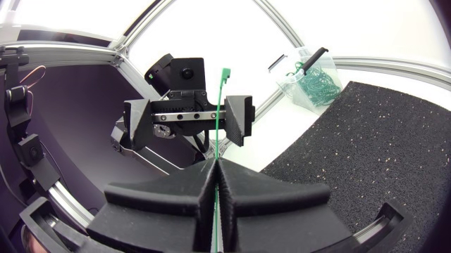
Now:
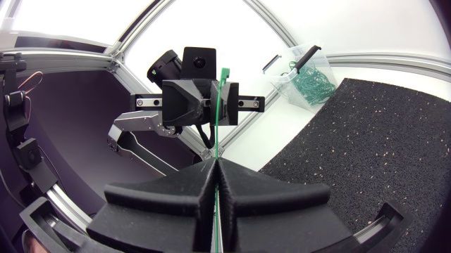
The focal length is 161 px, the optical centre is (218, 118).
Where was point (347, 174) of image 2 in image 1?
[349, 178]
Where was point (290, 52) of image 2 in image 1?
[296, 52]
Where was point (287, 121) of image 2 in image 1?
[291, 122]
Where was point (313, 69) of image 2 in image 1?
[319, 70]
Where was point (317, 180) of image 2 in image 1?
[320, 182]
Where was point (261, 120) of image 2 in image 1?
[265, 119]
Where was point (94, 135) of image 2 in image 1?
[96, 129]
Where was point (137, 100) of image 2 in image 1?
moved
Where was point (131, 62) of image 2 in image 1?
[135, 58]
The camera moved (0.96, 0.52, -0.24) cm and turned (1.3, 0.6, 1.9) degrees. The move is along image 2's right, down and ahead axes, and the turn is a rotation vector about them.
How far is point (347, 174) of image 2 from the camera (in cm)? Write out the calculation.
In image 1: (349, 178)
Lens distortion: too large to triangulate
Depth ≈ 22.6 cm
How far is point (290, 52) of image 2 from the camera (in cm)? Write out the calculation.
In image 1: (296, 52)
Lens distortion: too large to triangulate
Depth ≈ 58.1 cm
